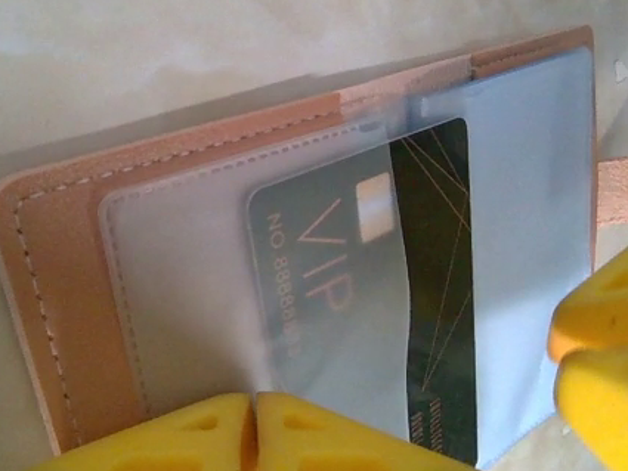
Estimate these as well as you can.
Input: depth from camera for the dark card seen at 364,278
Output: ~4.4 in
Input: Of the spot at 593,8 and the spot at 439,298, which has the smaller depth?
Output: The spot at 439,298
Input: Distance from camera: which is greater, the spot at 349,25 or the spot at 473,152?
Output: The spot at 473,152
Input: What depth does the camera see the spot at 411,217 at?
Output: ~4.6 in
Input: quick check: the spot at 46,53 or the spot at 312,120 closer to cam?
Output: The spot at 46,53
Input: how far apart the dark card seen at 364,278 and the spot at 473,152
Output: ~1.6 in
